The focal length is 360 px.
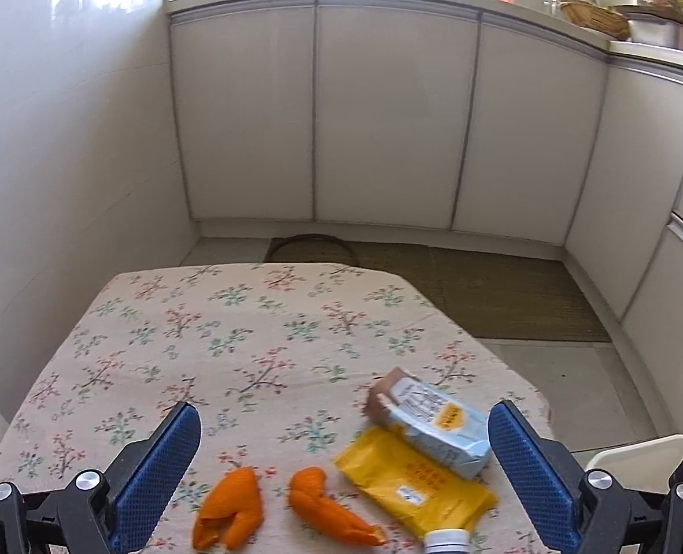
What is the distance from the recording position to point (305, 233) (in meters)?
1.093

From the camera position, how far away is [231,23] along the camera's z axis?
0.717m

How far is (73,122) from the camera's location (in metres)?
0.489

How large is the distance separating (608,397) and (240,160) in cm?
112.9

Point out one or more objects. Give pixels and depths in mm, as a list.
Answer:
- white cap (447, 539): 187 mm
- floral tablecloth (231, 346): 378 mm
- yellow wrapper (416, 488): 251 mm

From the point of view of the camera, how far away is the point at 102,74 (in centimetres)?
53.2

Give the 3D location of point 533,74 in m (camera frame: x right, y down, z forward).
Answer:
(0.496, -0.548, 0.727)

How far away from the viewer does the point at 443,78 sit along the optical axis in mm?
775

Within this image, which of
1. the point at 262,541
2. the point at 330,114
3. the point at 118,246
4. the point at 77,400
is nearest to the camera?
the point at 262,541

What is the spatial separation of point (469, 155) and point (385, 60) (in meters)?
0.337

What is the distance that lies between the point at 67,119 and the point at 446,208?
0.969m

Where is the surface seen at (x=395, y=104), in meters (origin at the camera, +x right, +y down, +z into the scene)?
(0.134, -0.444, 0.830)

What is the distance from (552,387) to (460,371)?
1.495ft

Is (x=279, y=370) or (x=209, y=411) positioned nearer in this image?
(x=209, y=411)

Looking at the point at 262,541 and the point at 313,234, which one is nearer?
the point at 262,541

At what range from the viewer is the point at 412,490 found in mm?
250

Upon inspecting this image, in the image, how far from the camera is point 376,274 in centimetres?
50.8

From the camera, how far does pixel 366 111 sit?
0.846 m
